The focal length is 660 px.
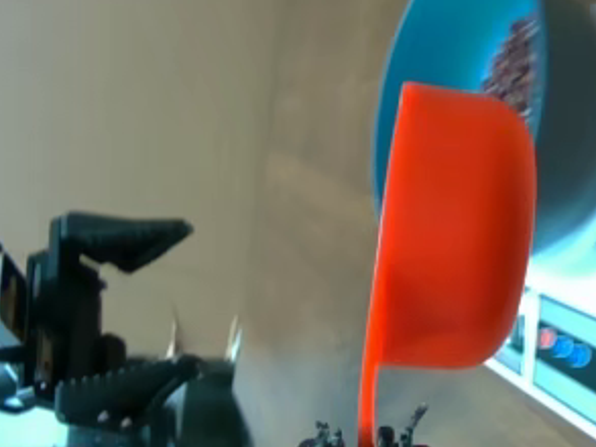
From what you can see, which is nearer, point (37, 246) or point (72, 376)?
point (72, 376)

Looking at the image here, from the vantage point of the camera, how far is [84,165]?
104.0 centimetres

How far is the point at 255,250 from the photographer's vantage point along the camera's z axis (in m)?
1.14

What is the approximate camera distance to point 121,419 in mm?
421

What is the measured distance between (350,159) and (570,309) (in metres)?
0.44

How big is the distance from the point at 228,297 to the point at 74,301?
0.74 meters

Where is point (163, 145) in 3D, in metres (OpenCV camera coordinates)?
(-0.204, -0.121, 1.066)

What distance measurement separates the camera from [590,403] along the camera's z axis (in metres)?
0.32

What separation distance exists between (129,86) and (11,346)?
67.6 cm

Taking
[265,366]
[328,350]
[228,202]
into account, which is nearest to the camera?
[328,350]

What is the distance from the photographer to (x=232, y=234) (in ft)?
3.77

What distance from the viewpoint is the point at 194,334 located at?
3.905 feet

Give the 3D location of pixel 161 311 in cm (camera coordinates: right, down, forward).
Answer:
(-22.7, 15.1, 116.1)

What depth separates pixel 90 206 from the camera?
106.0 cm

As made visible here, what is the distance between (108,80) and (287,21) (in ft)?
0.93

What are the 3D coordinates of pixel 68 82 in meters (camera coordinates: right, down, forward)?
(-0.322, -0.200, 0.994)

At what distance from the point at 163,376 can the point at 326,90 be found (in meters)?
0.53

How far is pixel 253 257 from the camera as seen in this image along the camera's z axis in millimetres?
1157

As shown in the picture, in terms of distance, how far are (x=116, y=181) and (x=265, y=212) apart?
0.23 metres

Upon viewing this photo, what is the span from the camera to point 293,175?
964 mm

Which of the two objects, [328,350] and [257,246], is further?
[257,246]

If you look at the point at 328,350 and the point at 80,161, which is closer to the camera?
the point at 328,350

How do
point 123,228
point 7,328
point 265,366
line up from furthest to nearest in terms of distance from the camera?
point 265,366
point 123,228
point 7,328
